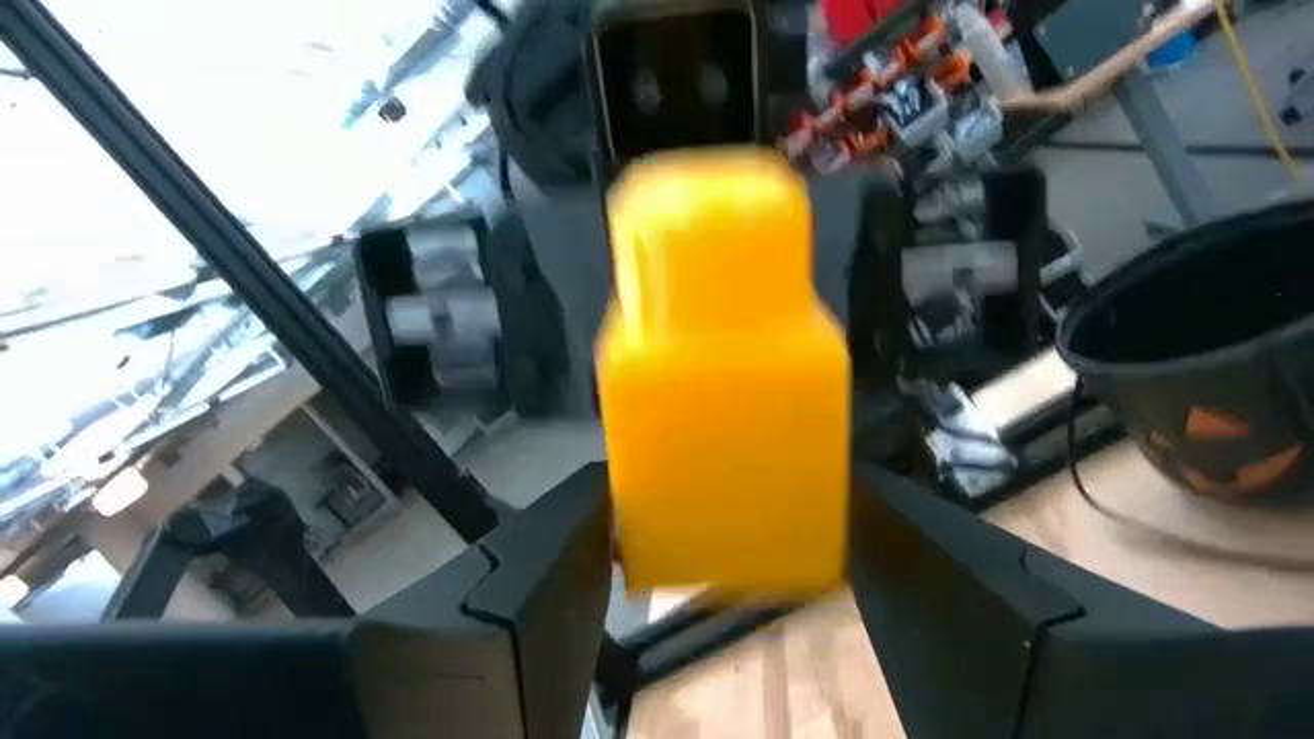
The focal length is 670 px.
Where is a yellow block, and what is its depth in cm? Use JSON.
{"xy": [723, 352], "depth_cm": 8.4}
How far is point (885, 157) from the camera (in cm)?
195.6
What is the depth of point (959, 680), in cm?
7.0
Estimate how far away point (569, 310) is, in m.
0.15
